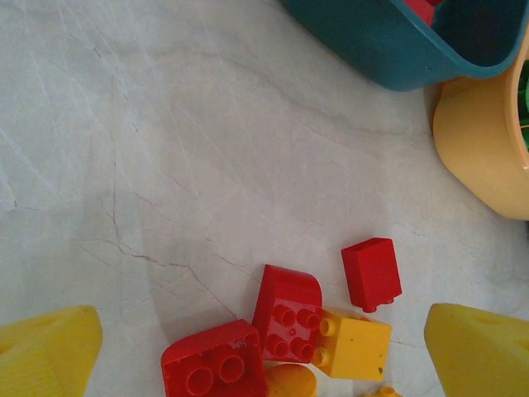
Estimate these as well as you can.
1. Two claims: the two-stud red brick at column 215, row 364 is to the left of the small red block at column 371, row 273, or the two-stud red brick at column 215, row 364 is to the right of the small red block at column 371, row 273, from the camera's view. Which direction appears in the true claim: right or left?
left
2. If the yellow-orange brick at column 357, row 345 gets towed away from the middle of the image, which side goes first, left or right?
right
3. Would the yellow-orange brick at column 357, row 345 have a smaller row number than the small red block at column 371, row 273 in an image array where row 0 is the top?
no
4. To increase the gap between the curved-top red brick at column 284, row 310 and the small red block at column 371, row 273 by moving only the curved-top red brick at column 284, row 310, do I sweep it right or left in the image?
left
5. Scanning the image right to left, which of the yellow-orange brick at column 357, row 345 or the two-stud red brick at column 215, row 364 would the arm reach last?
the two-stud red brick
